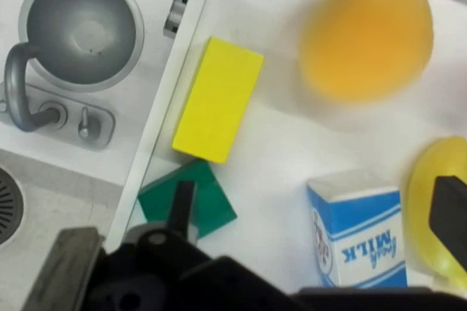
the green block at 212,204 vs the banana closest ... the green block
the yellow block at 218,100 physical width ... 3 centimetres
Euclidean the yellow block at 218,100–the milk carton at 359,230 ... 10 centimetres
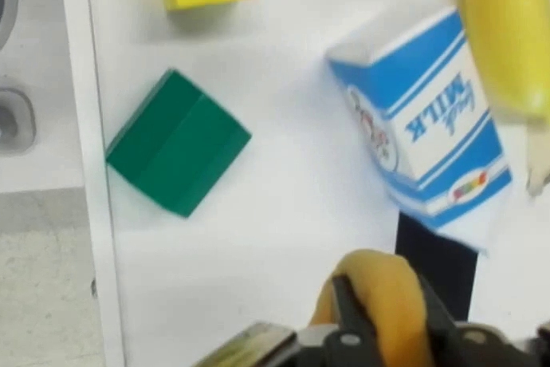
the green block physical width ... 4 centimetres
Euclidean the milk box at 434,122–the green block at 178,144 ... 10 centimetres
